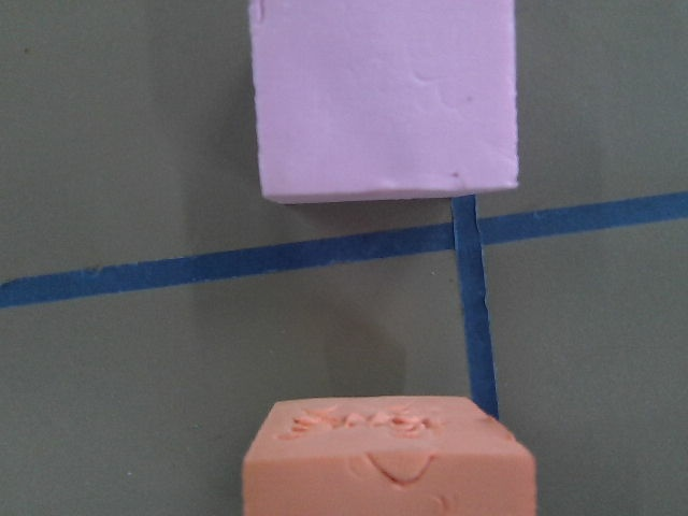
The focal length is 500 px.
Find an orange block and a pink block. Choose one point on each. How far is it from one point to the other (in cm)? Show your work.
Orange block: pixel (387, 461), depth ~ 10.7 cm
Pink block: pixel (385, 97), depth ~ 11.8 cm
Difference across the image ~ 8.2 cm
Depth difference = 11.8 - 10.7 = 1.1 cm
Total distance = sqrt(difference across the image**2 + depth difference**2) = sqrt(8.2**2 + 1.1**2) = 8.3 cm
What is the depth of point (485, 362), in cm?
18.5
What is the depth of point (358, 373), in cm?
18.3
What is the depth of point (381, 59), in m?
0.117
